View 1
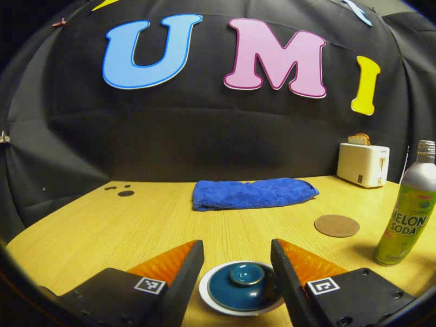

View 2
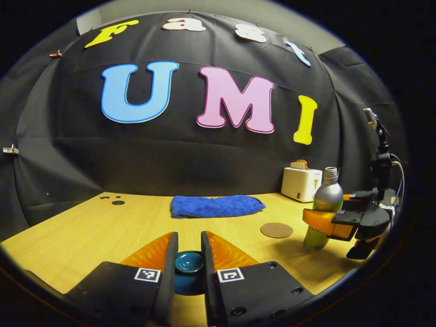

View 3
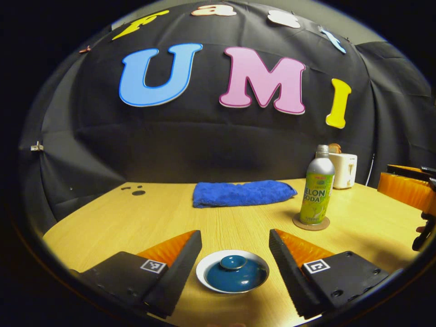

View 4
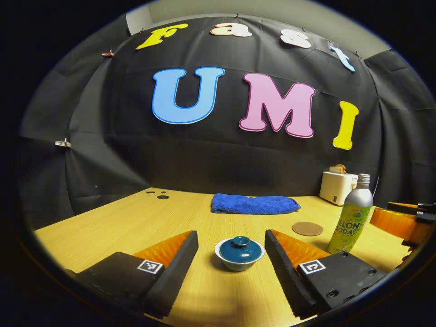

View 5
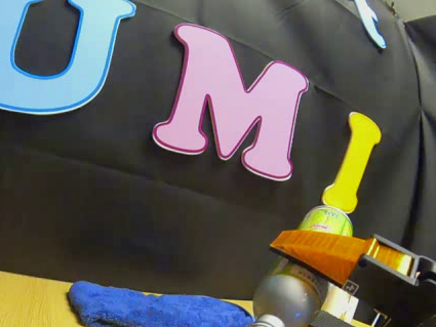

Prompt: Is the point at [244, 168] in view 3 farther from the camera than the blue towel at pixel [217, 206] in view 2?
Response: Yes

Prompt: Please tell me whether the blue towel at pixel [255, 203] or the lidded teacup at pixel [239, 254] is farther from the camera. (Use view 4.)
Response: The blue towel

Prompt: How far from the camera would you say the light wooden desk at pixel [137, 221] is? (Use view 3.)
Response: Approximately 0.289 meters

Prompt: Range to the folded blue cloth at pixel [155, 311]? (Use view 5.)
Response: Approximately 0.485 meters

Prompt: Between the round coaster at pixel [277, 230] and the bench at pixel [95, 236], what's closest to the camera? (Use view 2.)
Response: The bench

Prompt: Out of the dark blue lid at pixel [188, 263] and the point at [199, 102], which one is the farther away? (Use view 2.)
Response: The point at [199, 102]

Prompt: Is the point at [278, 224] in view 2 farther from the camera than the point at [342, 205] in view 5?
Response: No

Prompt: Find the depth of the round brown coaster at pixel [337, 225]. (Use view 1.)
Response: Approximately 0.257 meters

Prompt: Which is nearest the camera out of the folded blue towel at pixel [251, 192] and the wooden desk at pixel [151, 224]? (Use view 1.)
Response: The wooden desk

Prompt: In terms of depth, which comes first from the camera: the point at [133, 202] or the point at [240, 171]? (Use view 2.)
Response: The point at [133, 202]

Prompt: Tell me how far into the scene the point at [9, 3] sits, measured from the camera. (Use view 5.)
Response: Approximately 0.475 meters

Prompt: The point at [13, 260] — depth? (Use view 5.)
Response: Approximately 0.523 meters

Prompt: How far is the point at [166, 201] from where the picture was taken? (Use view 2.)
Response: Approximately 0.555 meters

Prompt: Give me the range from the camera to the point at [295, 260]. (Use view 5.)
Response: Approximately 0.268 meters

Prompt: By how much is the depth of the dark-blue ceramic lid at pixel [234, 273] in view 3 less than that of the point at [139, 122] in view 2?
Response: 0.390 meters

